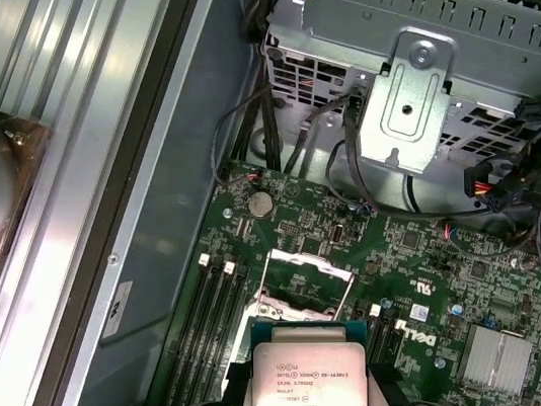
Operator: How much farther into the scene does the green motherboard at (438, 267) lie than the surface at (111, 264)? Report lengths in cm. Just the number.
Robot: 13.3
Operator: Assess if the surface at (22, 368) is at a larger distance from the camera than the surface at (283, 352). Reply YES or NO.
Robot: YES
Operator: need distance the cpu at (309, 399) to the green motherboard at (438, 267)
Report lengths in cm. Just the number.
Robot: 20.6
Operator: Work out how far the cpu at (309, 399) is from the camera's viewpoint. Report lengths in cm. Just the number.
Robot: 14.2
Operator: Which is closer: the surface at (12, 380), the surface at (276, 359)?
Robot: surface at (276, 359)
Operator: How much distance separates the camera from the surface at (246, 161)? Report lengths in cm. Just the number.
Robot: 34.9
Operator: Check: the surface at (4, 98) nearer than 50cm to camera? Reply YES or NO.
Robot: YES
